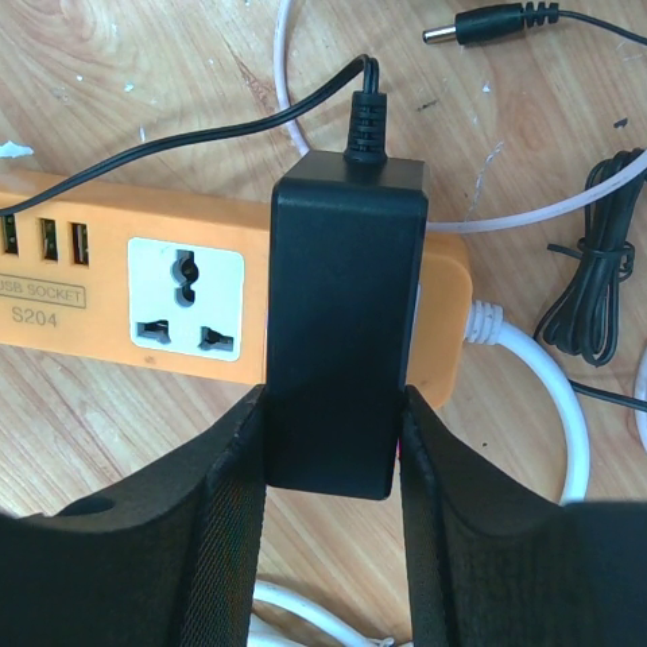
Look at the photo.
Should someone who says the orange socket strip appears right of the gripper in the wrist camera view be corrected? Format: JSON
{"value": "yes"}

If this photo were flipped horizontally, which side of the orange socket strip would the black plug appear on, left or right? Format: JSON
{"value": "left"}

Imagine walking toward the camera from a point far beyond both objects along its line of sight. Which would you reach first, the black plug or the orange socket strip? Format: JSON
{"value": "the orange socket strip"}

